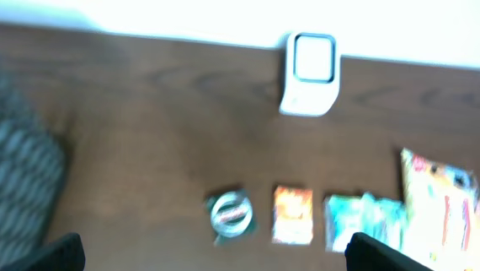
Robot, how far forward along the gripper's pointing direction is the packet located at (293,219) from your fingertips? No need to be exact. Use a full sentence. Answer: Looking down the gripper's axis, the fingertips are behind the packet located at (293,219) by 10in.
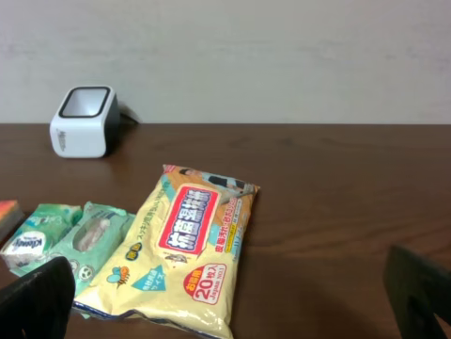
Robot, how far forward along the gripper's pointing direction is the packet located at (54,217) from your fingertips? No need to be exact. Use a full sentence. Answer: Looking down the gripper's axis, the fingertips are behind the packet located at (54,217) by 8in.
